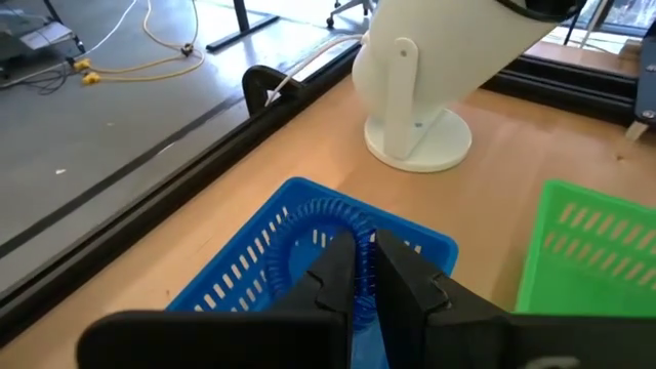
How far does the surface at (596, 250) sit from the surface at (156, 164)?
1707 mm
Determine whether the surface at (596, 250) or the surface at (156, 164) is closer to the camera.
the surface at (596, 250)
Could you check which is nearer to the camera, the surface at (503, 155) or the surface at (133, 258)?
the surface at (133, 258)
Can you estimate how far the surface at (503, 155) is from the surface at (101, 55)?
2920 mm
How far is the surface at (114, 250) from where the picture was taken?
245 mm
Need depth of the surface at (215, 104) from the camera.
1933 mm
is the surface at (101, 55) closer than 1000 mm to the camera
no
